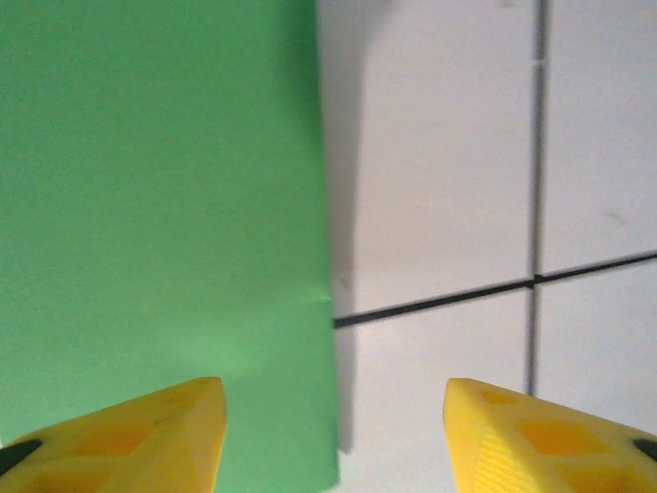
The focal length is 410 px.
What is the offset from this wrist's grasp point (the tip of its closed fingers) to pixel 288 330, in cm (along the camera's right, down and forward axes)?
(-1.4, -0.8, 3.9)

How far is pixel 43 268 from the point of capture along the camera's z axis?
11.0 centimetres

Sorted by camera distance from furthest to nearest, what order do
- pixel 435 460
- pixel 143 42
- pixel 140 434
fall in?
pixel 435 460 > pixel 143 42 > pixel 140 434

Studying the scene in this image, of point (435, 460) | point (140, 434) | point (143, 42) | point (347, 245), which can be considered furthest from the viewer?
point (435, 460)

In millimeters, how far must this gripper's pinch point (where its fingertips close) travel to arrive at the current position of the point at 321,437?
61

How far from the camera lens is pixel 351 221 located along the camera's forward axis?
130 mm

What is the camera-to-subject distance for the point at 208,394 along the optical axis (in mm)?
82

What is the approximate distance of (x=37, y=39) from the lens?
0.098 metres

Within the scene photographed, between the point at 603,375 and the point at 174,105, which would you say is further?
the point at 603,375

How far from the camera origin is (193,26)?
0.106 m

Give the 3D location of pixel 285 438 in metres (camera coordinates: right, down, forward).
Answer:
(-0.014, 0.066, 0.141)

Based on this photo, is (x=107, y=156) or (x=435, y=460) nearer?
(x=107, y=156)

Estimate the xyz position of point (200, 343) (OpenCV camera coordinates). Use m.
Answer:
(-0.039, 0.029, 0.126)

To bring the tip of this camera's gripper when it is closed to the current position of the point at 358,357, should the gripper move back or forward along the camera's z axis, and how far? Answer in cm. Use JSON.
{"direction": "forward", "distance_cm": 4.8}

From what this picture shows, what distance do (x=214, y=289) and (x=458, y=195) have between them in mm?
86

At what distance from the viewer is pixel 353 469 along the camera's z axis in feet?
0.499

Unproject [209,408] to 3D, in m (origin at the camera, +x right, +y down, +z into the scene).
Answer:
(-0.024, 0.033, 0.083)

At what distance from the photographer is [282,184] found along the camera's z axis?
0.121m

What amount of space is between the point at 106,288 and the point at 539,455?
0.111m

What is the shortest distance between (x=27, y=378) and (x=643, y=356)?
0.237 meters

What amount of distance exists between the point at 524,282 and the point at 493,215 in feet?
0.103

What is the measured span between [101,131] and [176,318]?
0.184 feet

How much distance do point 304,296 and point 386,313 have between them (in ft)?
0.100

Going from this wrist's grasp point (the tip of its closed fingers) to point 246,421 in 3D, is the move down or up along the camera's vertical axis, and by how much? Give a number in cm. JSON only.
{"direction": "down", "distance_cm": 2.4}

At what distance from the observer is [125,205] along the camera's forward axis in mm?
112

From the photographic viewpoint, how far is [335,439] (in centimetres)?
14.7

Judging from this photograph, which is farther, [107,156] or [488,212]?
[488,212]
